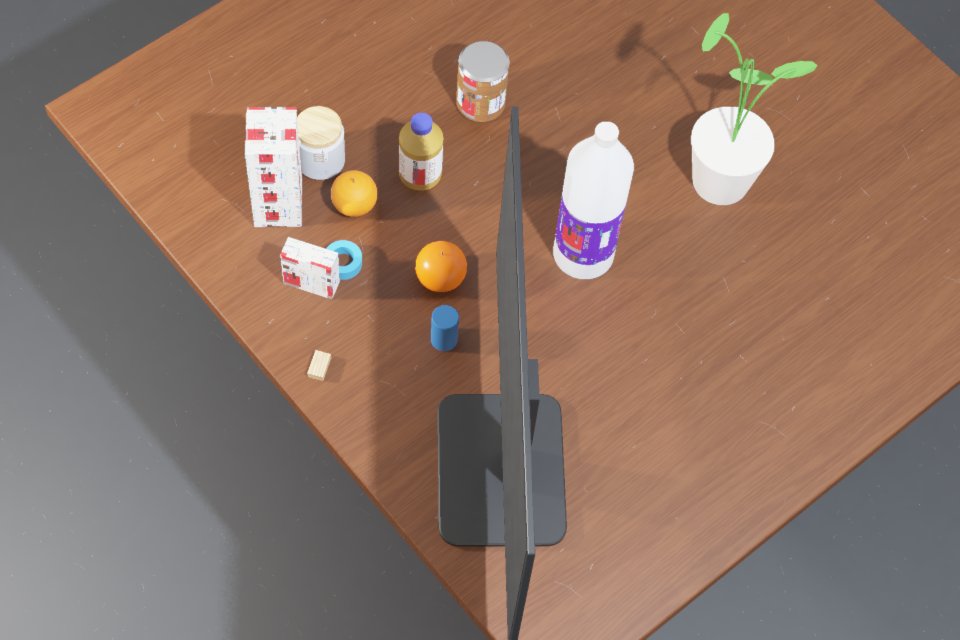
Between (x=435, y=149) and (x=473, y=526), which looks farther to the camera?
(x=435, y=149)

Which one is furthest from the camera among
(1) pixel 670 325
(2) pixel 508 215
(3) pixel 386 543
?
(3) pixel 386 543

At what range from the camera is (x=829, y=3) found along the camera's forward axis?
9.187 ft

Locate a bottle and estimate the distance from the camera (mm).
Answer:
(593,204), 2368 mm

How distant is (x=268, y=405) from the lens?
3.119 meters

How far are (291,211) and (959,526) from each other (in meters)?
1.325

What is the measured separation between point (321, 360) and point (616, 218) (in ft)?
1.475

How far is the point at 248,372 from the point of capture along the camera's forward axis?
3.148 metres

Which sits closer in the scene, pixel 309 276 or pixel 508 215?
pixel 508 215

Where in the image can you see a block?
(319, 365)

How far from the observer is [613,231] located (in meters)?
2.450

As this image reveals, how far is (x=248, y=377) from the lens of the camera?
3.143 metres

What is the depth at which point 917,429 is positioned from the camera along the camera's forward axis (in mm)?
3154

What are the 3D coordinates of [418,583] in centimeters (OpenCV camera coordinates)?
(-10.3, 44.1, 297.8)

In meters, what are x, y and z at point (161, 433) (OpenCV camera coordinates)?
(-0.552, 0.197, 3.085)

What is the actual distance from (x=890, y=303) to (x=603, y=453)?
1.593ft

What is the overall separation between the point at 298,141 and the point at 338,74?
24.0cm

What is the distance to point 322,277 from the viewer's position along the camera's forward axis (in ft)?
8.084

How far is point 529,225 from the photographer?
2.584 meters
